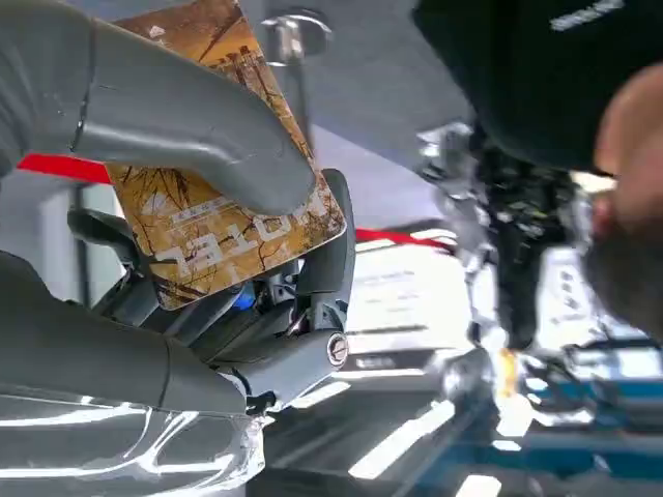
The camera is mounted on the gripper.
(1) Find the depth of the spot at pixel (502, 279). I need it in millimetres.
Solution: Looks like 1473 millimetres.
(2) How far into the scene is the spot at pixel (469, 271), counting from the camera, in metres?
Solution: 1.474 metres.
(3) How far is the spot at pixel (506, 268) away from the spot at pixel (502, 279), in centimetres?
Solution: My estimate is 3.6 centimetres.
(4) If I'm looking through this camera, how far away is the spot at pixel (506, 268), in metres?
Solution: 1.481 metres or so.
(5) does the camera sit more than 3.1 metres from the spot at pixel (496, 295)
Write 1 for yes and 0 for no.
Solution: 0
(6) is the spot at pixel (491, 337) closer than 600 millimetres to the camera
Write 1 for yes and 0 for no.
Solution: 0
